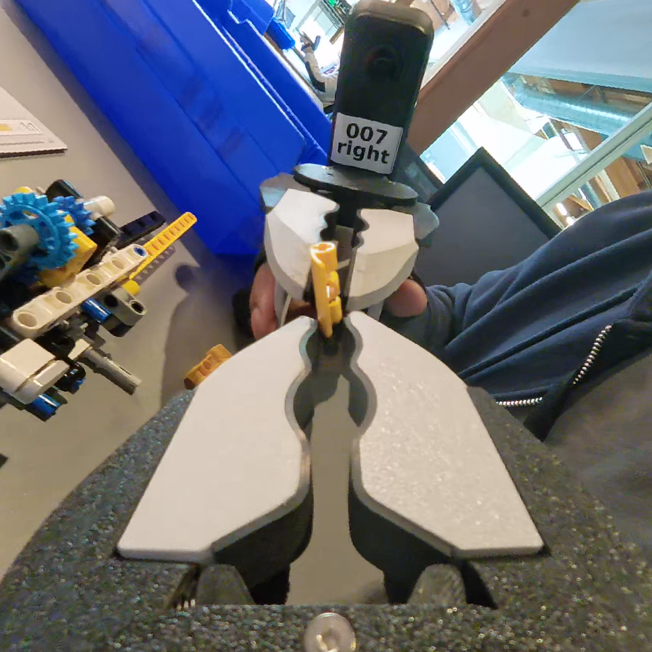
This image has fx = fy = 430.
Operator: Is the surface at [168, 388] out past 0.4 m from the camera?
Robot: no
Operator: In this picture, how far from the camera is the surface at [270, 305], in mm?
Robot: 237 mm
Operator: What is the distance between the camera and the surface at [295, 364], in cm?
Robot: 10.3 cm
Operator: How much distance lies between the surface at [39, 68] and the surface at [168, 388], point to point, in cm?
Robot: 25.6 cm
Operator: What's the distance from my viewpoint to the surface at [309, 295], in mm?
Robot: 152 mm
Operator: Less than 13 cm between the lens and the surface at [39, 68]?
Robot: no
